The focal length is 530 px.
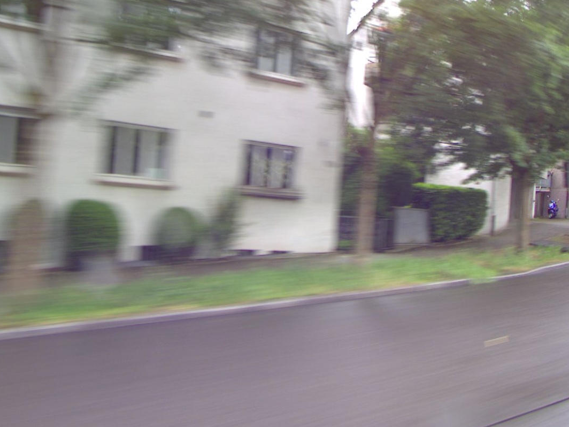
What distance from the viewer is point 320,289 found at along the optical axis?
29.3 feet

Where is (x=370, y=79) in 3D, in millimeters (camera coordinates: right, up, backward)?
(1765, 2657, -10946)

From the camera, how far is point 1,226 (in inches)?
403

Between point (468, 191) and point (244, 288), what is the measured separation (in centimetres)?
1326

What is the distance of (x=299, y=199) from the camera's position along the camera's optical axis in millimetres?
14276

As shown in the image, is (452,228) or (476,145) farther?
(452,228)

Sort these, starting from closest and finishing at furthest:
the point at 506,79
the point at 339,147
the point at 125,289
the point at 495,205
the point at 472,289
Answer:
the point at 125,289, the point at 472,289, the point at 506,79, the point at 339,147, the point at 495,205

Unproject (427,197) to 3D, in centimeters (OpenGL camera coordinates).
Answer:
(482, 52, -1816)

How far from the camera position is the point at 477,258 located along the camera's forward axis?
44.9ft

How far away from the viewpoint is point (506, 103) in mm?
14347

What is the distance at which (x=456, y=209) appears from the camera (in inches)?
740

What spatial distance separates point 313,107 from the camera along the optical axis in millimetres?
14338

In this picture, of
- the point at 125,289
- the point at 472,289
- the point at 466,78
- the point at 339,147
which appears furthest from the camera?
the point at 339,147

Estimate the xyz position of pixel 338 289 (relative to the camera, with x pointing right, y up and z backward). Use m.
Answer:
(0.92, -1.25, -9.20)

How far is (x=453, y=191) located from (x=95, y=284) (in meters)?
13.6

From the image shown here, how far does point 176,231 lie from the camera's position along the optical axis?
11.7 metres

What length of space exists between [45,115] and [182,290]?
10.6 ft

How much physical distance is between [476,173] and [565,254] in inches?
188

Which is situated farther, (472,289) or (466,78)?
(466,78)

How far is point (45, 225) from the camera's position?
10382 millimetres

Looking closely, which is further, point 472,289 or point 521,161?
point 521,161

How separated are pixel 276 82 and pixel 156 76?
3245 mm

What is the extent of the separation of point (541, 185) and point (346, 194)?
73.9ft
